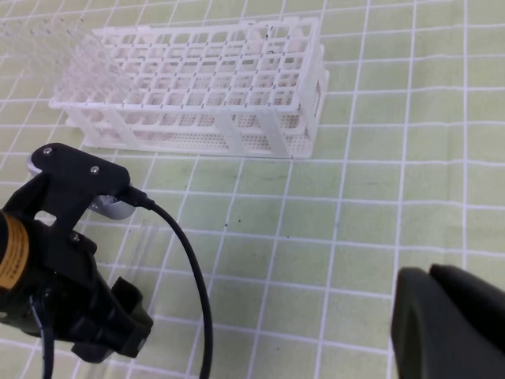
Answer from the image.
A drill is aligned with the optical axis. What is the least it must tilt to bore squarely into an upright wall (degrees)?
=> 55
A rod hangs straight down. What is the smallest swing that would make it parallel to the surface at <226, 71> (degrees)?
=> 88
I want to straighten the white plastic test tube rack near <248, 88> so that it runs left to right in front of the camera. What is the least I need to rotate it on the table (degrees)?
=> 14
